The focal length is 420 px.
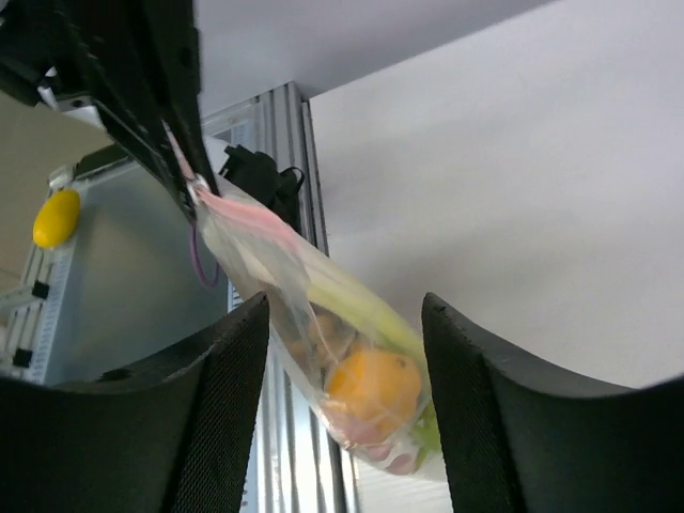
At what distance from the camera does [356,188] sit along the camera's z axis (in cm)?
61.1

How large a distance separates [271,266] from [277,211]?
35.5 cm

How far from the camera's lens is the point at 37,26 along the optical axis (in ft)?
0.621

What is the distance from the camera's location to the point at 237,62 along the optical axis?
2.385 feet

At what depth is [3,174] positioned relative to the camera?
4.710ft

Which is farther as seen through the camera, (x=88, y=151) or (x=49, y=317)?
(x=88, y=151)

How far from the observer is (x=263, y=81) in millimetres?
768

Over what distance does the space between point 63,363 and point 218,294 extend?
29.4cm

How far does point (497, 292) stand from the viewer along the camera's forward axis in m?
0.470

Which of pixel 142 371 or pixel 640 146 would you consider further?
pixel 640 146

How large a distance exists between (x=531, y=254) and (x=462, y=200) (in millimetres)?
114

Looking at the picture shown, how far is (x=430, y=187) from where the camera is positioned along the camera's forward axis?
1.855 ft

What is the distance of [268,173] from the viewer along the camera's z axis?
20.17 inches

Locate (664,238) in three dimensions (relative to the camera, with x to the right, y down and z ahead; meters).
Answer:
(0.331, -0.022, 0.431)

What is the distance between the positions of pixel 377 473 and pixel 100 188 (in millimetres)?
776

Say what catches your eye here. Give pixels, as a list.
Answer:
- leek stalk (358, 305)

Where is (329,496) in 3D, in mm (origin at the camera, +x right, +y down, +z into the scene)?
(-18, 249, 436)

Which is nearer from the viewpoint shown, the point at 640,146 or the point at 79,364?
the point at 640,146
